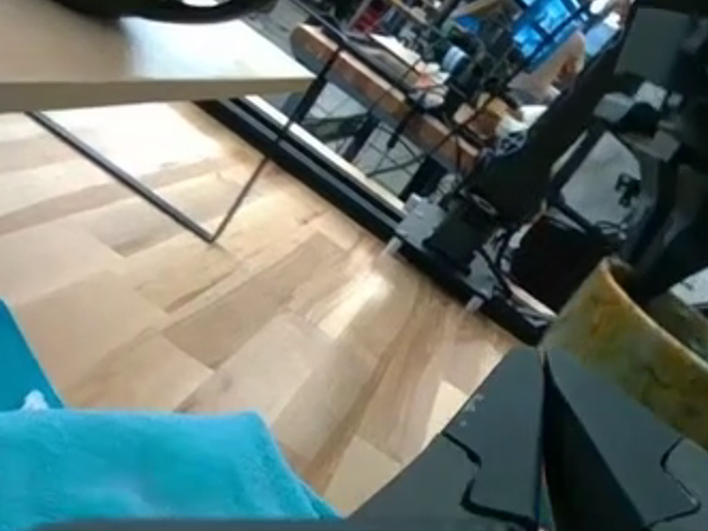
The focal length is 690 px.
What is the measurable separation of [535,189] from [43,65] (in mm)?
544

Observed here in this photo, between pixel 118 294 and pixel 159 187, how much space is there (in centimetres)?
16.6

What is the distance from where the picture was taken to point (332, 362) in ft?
1.665

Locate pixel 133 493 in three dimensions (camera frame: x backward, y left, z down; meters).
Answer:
(-0.299, 0.086, 0.092)

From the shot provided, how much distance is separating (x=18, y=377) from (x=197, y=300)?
0.168 meters

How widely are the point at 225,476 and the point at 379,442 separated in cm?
14.9

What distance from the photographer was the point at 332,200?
0.805 meters

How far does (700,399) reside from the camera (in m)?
0.264

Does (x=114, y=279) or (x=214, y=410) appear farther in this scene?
(x=114, y=279)

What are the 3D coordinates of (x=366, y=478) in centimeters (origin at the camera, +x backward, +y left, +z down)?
(-42.1, -0.9, 12.7)

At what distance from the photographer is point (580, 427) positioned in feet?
0.250

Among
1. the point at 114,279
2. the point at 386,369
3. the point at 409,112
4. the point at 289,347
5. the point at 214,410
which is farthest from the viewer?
the point at 409,112

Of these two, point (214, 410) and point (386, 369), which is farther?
point (386, 369)

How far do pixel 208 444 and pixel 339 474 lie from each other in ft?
0.331

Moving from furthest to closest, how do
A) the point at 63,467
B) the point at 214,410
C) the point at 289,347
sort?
1. the point at 289,347
2. the point at 214,410
3. the point at 63,467

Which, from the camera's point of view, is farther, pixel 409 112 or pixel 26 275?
pixel 409 112

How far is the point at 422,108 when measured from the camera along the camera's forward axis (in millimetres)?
1919

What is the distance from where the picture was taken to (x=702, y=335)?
1.106ft

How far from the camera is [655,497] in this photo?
5.9 cm

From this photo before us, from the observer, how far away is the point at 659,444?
6.8cm

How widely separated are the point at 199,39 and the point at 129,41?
8.0cm

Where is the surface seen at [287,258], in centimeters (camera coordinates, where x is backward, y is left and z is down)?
(-60.9, 5.3, -0.6)

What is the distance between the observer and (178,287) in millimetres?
479
